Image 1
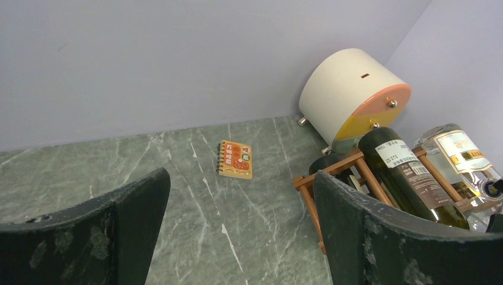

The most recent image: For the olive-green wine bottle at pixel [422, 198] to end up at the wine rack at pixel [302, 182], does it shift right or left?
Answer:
Left
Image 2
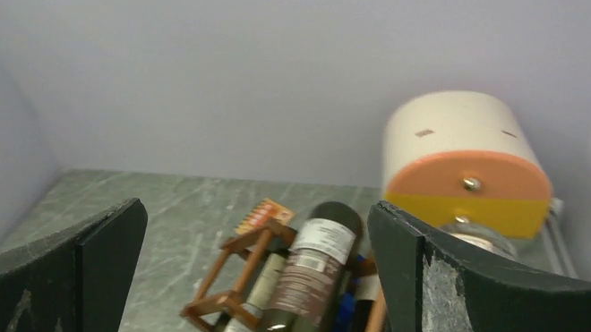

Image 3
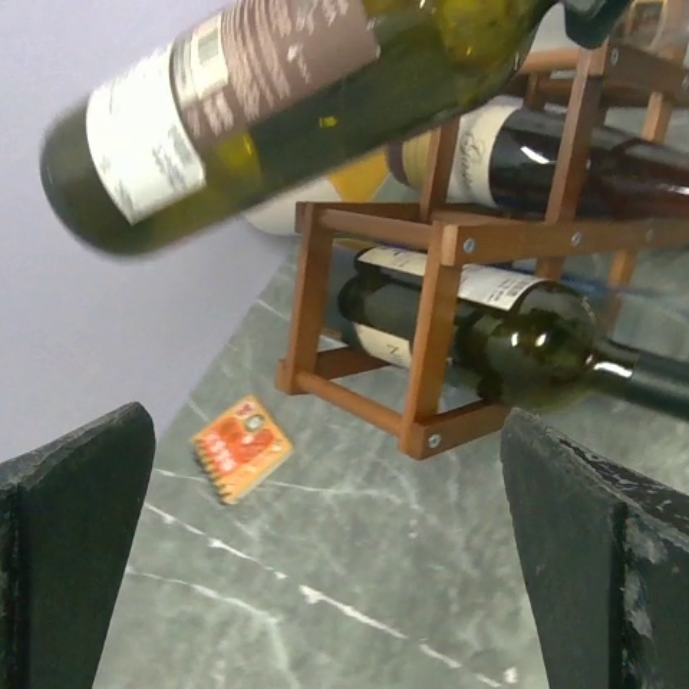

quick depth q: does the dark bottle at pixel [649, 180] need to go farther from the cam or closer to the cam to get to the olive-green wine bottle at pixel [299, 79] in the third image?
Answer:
Closer
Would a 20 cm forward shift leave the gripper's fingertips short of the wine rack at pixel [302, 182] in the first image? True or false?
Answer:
False
